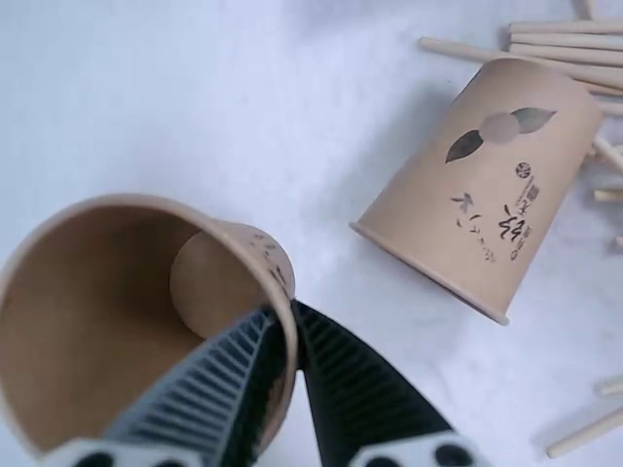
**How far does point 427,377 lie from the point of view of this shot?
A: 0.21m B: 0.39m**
A

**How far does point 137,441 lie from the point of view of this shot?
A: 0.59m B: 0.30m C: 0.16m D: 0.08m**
D

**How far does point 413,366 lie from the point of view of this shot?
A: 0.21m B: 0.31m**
A

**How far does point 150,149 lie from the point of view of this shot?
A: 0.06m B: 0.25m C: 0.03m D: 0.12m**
B

